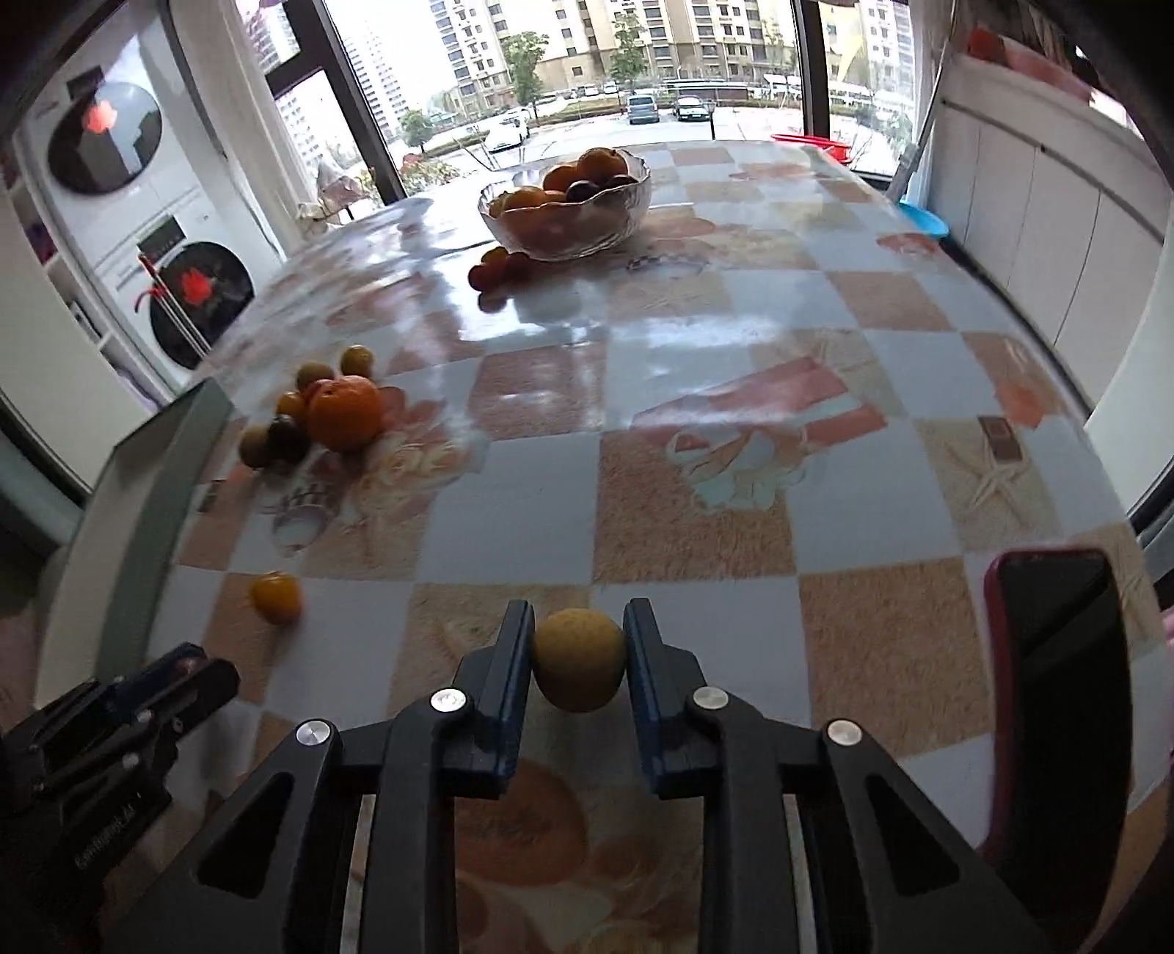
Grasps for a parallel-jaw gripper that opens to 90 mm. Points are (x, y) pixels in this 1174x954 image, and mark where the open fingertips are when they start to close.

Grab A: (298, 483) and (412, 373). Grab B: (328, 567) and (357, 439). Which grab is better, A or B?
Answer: A

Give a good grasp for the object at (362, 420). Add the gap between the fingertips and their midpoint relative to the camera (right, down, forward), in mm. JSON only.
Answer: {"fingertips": [[310, 453], [396, 400]], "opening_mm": 56, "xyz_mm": [-116, -39, 209]}

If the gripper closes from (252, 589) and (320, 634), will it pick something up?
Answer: Yes

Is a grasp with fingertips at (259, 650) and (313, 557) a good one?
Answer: Yes

